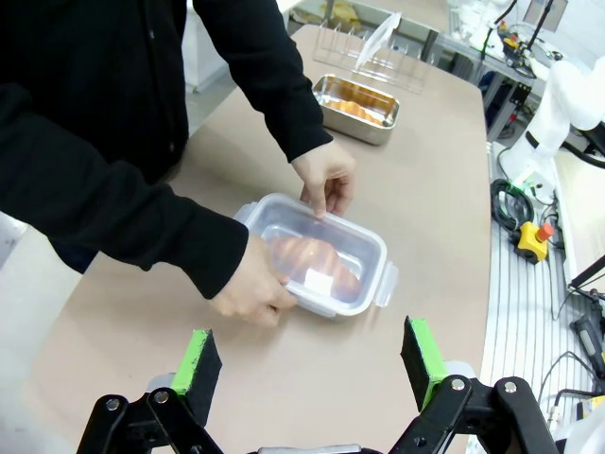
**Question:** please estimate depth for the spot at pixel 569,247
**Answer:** Maybe 0.726 m.

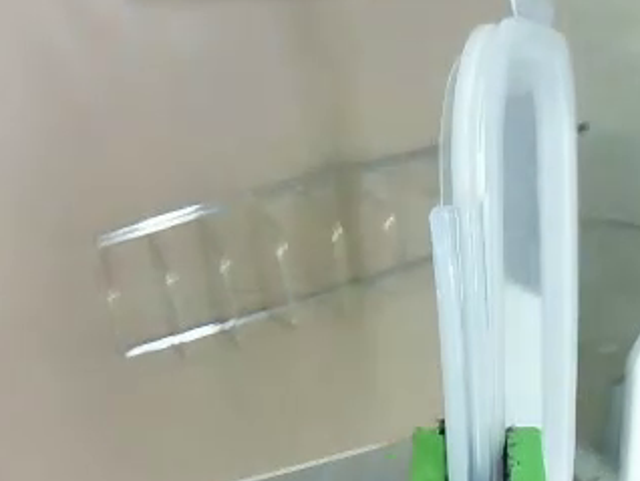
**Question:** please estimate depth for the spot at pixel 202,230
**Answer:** Maybe 0.537 m.

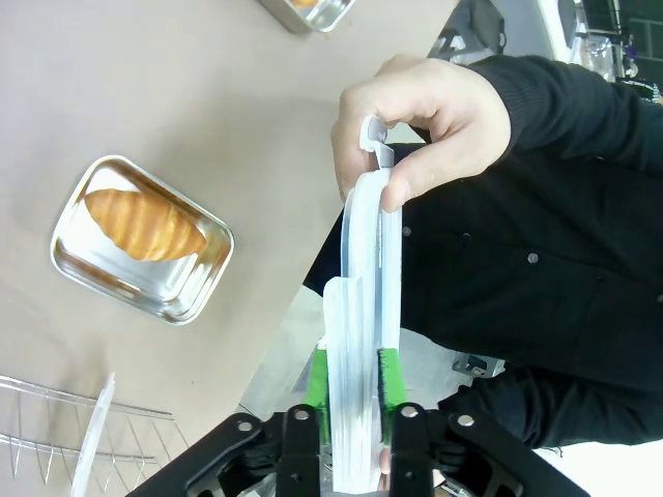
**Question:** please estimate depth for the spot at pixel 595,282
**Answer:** Maybe 0.367 m.

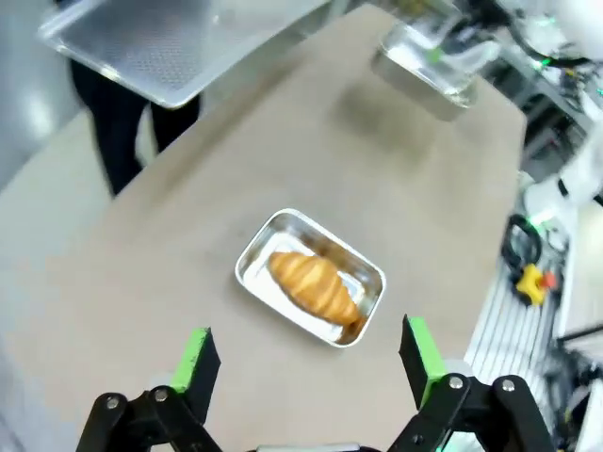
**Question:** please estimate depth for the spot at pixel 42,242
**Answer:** Maybe 1.232 m.

